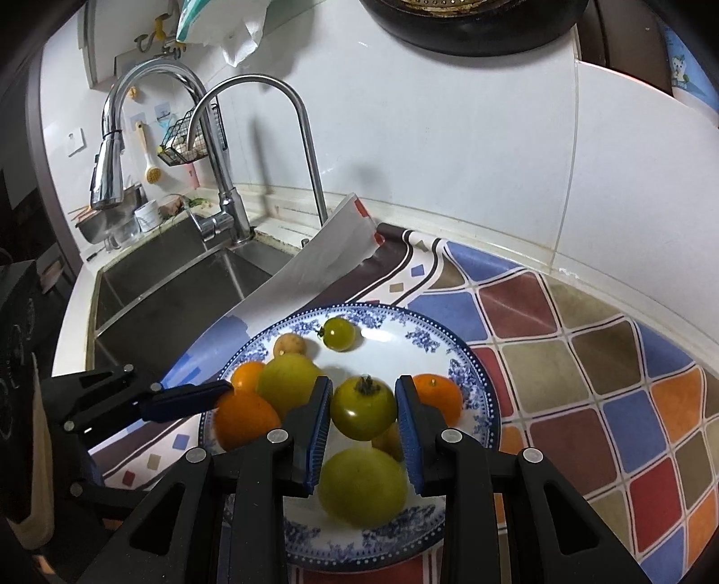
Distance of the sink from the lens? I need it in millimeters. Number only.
380
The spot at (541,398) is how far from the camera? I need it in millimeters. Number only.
169
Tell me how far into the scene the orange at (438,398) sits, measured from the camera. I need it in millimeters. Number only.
150
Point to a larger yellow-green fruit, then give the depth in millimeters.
(362,488), 110 mm
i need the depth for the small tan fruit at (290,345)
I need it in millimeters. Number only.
208
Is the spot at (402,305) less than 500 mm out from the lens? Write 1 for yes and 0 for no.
1
